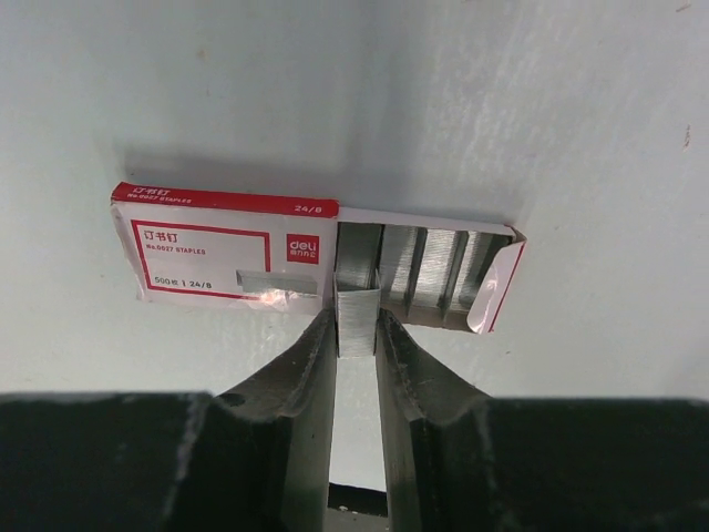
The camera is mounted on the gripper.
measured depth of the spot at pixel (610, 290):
148 mm
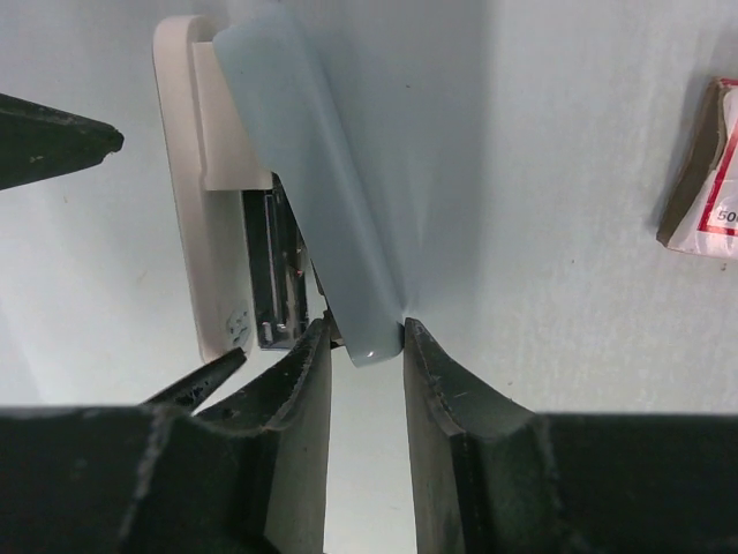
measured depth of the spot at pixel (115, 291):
203 mm
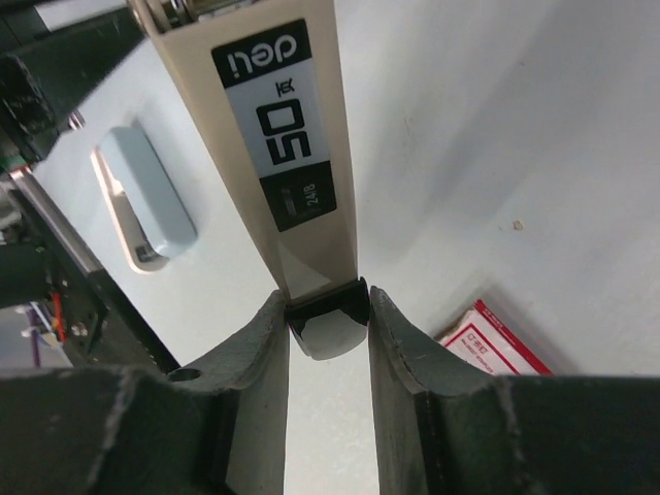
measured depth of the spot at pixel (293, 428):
271 mm
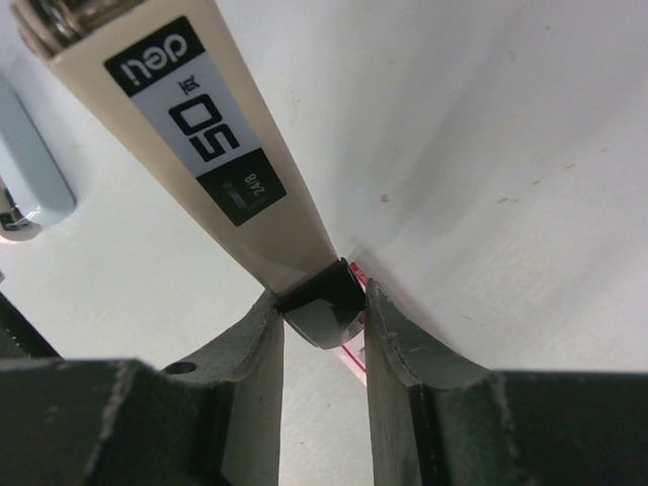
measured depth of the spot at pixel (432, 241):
198 mm
